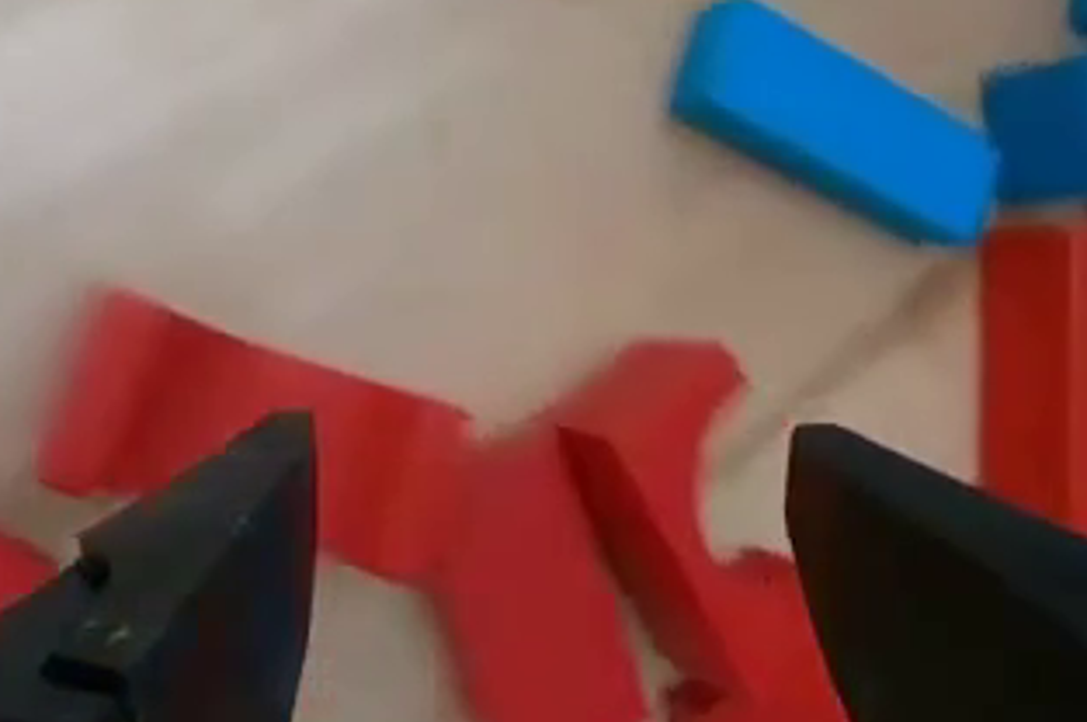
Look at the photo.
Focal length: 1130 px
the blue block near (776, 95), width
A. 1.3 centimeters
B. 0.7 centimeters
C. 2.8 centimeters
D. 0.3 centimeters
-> C
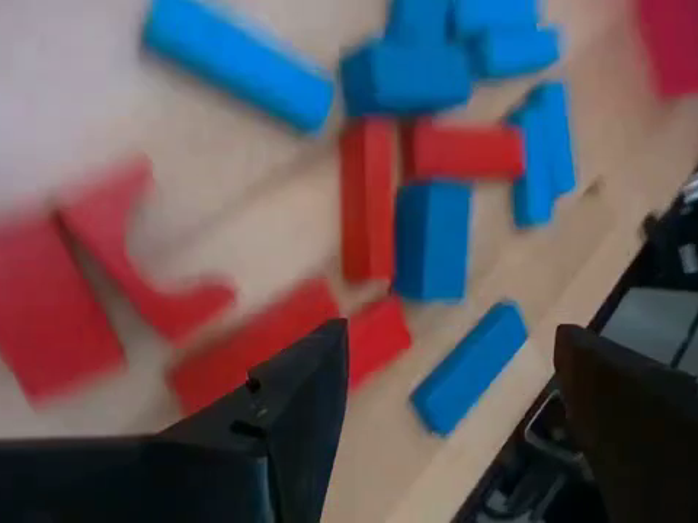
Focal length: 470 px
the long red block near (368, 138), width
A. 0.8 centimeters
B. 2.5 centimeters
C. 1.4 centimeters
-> B
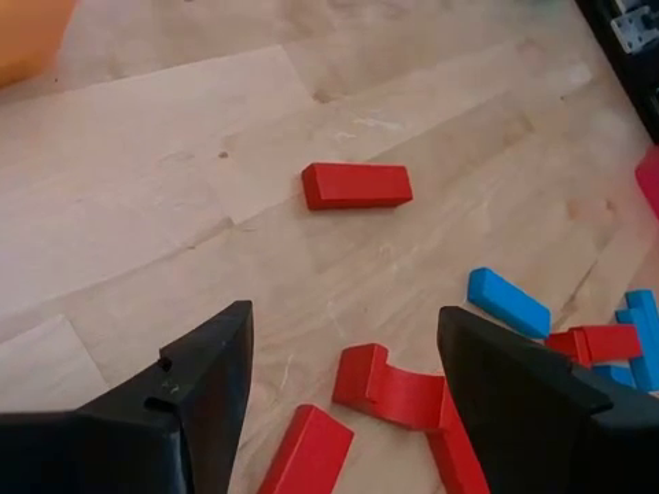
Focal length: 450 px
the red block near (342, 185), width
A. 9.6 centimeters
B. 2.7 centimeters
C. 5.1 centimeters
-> B
